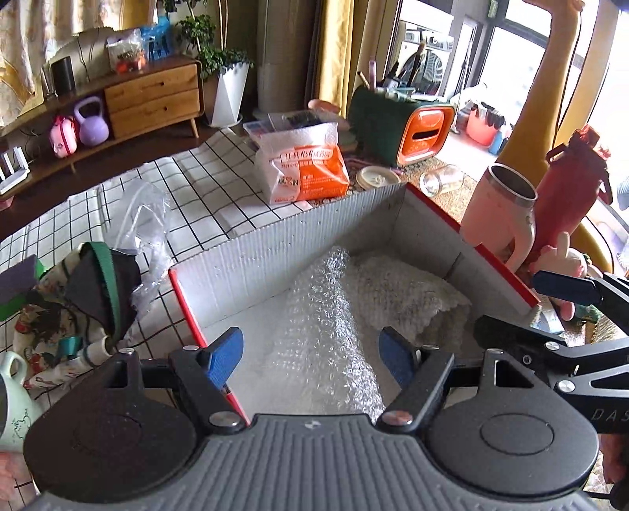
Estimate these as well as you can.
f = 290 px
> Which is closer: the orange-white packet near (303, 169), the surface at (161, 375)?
the surface at (161, 375)
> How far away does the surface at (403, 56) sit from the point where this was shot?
145.1 centimeters
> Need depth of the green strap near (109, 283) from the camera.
22.0 centimeters
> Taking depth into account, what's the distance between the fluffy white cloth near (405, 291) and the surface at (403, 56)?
181.6 centimeters
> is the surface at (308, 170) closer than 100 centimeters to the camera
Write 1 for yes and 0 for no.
1
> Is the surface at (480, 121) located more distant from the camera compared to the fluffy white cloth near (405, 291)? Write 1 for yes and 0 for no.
1
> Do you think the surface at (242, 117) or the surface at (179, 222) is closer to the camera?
the surface at (179, 222)
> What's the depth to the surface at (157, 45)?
118.3 centimeters
